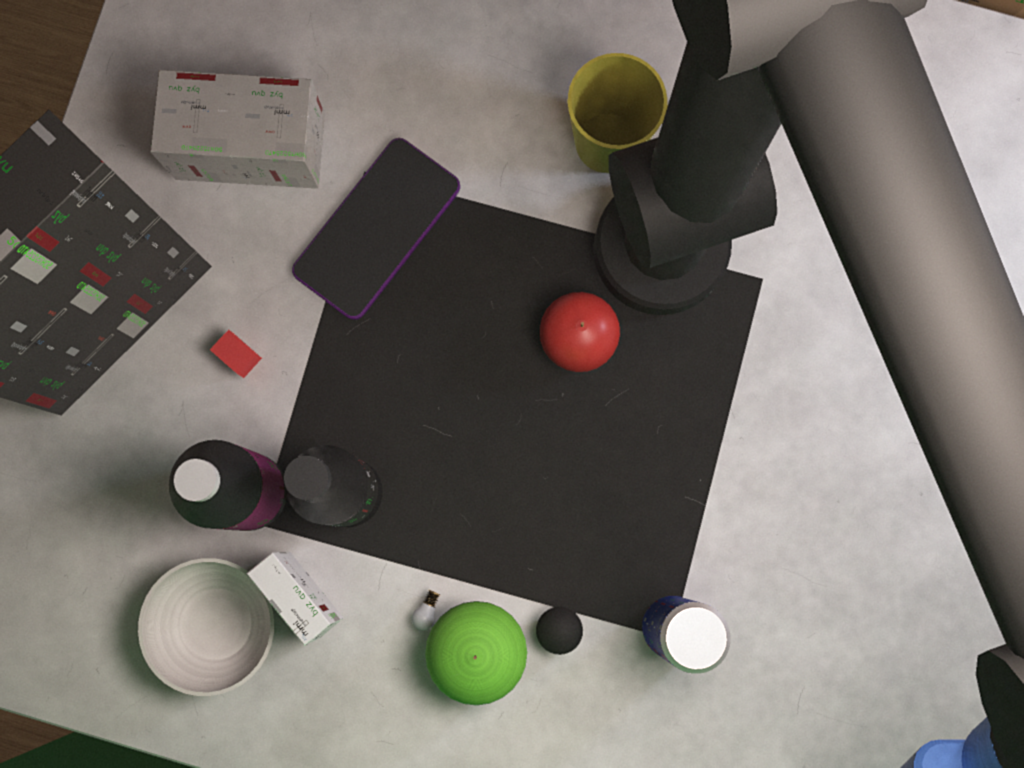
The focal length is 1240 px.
The distance between the lens and the ball located at (559,630) is 102.6 cm.
In this image, the depth of the block located at (236,354) is roughly 107.1 cm.
The distance from the ball located at (559,630) to the phone located at (376,228) is 38.4 cm.
From the look of it, the phone located at (376,228) is 110.2 cm from the camera.
The spot at (920,214) sits 57.5 cm from the camera.
